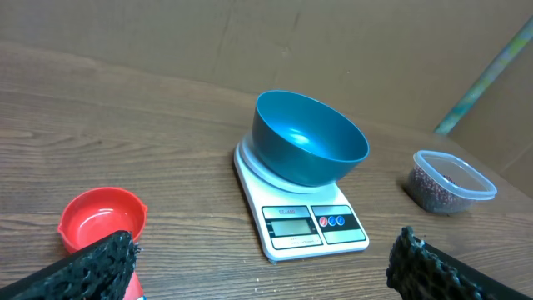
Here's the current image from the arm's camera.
What's the horizontal direction, as seen in this image, that the white scale at (x=308, y=224) should be moved to line up with the gripper? left
Horizontally speaking, would a leftward step take the gripper toward the blue bowl at (x=298, y=123)? Write 1 for yes and 0 for no. 0
